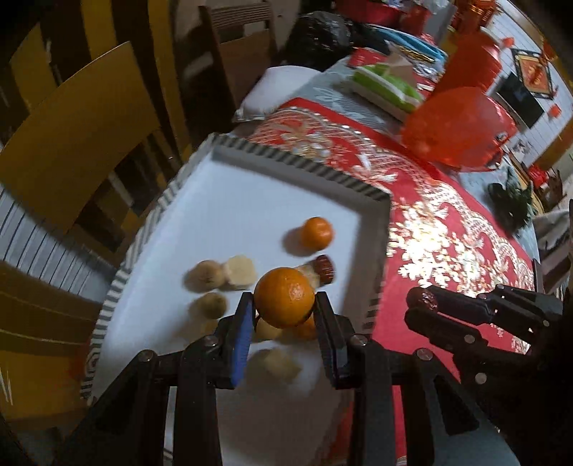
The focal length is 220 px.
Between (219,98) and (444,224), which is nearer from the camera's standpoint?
(444,224)

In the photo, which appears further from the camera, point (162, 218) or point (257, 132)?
point (257, 132)

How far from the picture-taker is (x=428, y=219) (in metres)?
0.269

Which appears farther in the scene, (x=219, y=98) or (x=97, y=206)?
(x=219, y=98)

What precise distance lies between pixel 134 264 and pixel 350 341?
0.194 meters

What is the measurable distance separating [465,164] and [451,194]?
64 mm

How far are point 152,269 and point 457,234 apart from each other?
1.361 ft

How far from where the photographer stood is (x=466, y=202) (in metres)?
0.306

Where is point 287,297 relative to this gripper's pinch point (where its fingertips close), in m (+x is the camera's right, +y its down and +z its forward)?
(0.002, -0.007, -0.027)

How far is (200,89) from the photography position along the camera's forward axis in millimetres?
595

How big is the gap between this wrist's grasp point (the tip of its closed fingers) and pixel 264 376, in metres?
0.096

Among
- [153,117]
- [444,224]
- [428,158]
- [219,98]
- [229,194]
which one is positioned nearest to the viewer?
[229,194]

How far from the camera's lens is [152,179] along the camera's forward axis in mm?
632

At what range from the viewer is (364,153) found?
0.301 metres

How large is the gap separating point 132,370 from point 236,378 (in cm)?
3.9

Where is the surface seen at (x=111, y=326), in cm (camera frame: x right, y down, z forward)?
(-16.5, 8.2, 15.1)

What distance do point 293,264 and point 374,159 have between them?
21.3cm

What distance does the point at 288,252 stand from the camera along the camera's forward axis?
8.65 inches

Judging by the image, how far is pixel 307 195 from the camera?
0.821 feet

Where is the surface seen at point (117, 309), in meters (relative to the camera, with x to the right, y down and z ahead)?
(-0.159, 0.065, 0.158)

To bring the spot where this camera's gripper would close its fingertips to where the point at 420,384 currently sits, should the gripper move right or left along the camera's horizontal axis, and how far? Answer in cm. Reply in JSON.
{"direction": "right", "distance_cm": 4.5}

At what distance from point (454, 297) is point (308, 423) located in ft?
0.545

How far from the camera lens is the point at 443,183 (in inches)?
12.18

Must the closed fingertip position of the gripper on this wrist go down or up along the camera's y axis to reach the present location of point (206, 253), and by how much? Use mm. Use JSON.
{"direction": "up", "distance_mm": 23}

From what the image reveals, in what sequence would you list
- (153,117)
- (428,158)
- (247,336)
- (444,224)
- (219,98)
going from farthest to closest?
1. (219,98)
2. (153,117)
3. (428,158)
4. (444,224)
5. (247,336)

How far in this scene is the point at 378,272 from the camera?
0.195 m

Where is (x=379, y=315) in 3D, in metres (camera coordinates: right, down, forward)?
(0.100, 0.079, 0.206)
